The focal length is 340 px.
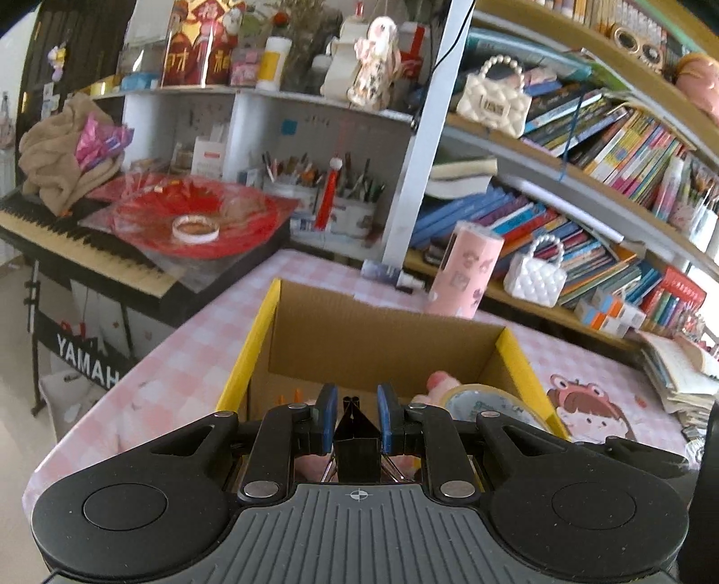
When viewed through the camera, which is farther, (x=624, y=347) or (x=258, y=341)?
(x=624, y=347)

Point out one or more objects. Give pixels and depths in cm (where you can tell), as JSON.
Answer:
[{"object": "black binder clip", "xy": [357, 427]}, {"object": "keyboard", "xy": [90, 252], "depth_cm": 44.4}, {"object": "tape roll", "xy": [485, 402], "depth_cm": 21.9}, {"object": "pink cylinder", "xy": [468, 274], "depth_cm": 49.4}, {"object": "pink checked tablecloth", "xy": [180, 360], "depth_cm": 33.6}, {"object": "open cardboard box", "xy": [387, 333], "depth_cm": 32.5}]

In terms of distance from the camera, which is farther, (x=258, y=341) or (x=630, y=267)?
(x=630, y=267)

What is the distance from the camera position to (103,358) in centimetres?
72.4

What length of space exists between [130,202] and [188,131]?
504 millimetres

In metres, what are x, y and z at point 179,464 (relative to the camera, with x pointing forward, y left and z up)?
(0.062, 0.041, -0.035)

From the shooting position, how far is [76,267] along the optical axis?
420 mm

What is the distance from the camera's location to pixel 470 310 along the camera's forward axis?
527 millimetres

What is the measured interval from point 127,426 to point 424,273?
568 millimetres

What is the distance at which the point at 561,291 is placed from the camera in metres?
0.654

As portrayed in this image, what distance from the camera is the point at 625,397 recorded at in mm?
485

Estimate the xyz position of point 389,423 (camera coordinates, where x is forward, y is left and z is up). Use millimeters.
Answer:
(98, -9, -34)

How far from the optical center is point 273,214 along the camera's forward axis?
0.598 meters

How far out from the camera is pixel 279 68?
560mm

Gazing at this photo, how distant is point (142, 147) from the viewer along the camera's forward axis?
751 millimetres

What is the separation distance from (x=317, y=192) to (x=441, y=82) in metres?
0.415

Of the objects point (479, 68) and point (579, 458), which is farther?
point (479, 68)

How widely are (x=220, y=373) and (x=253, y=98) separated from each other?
64.0 cm
